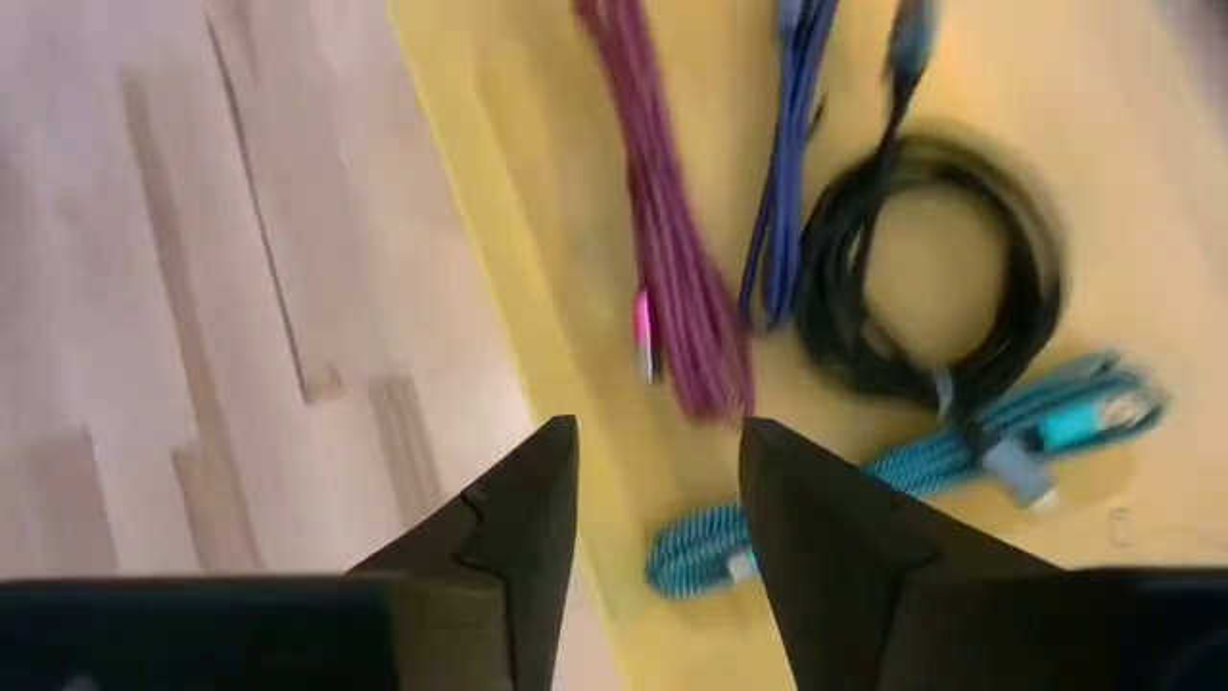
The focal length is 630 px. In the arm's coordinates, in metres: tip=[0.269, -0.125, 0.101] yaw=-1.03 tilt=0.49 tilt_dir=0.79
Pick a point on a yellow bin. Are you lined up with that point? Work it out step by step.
Yellow bin: at (1060, 75)
Spot straight below the gripper: (680, 435)
Offset right in the picture ≈ 0.134 m
Offset up in the picture ≈ 0.125 m
Picture right, in the arm's axes = (cos(yaw), sin(yaw)) = (cos(-1.03), sin(-1.03)) = (0.515, -0.857)
Picture up, in the arm's axes = (-sin(yaw), cos(yaw)) = (0.857, 0.515)
Move = offset right × picture right + offset up × picture up = 0.134 × (0.515, -0.857) + 0.125 × (0.857, 0.515) = (0.176, -0.050) m
Target = tip + move = (0.269, -0.125) + (0.176, -0.050) = (0.445, -0.175) m
Distance to move = √(0.176² + (-0.050)²) = 0.183 m
Lined up (within 0.02 m)? 0.183 ≥ 0.02, so no
